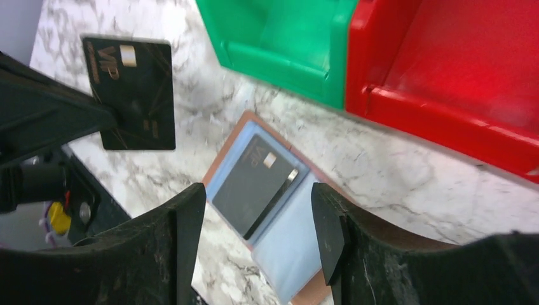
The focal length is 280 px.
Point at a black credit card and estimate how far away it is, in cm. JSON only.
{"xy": [129, 63], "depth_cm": 18.4}
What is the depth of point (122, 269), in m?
0.07
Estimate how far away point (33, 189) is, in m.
0.39
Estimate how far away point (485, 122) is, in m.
0.14
